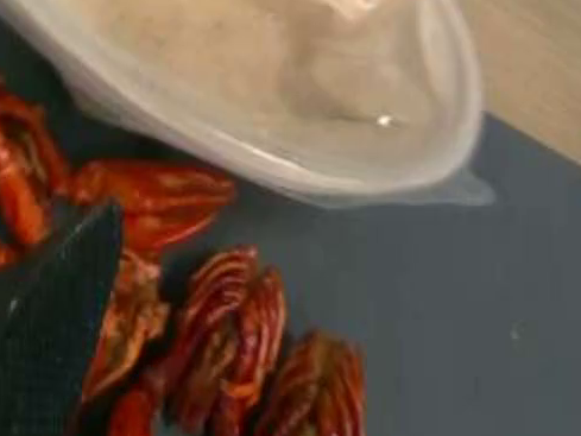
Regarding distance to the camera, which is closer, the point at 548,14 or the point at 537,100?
the point at 537,100

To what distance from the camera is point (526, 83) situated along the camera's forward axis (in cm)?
44.8

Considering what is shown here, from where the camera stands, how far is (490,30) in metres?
0.450

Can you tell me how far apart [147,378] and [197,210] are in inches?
2.25

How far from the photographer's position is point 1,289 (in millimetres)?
93

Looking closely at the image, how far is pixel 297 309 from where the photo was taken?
254mm

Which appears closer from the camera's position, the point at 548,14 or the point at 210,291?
the point at 210,291

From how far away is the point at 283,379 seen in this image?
217mm

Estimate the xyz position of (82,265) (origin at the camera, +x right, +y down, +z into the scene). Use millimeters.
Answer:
(-37, 6, 105)

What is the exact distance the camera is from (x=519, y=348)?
1.061 feet

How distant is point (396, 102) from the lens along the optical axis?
254 mm

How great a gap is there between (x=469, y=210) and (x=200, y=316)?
199mm

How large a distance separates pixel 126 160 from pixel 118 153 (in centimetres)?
1.0

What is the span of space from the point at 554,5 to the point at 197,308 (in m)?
0.478

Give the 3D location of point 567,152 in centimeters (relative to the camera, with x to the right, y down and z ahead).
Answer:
(21.7, -3.8, 44.1)

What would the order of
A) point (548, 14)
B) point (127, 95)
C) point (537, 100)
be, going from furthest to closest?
point (548, 14), point (537, 100), point (127, 95)

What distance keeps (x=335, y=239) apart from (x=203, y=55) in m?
0.091

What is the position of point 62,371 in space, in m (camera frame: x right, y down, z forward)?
(-0.039, 0.019, 0.101)

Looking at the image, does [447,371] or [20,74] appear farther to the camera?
[447,371]

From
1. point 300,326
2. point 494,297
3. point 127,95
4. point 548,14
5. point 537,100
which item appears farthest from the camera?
point 548,14

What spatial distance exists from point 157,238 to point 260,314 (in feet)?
0.143

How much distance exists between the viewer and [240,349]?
20.6 centimetres

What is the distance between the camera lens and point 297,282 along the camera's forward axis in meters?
0.259
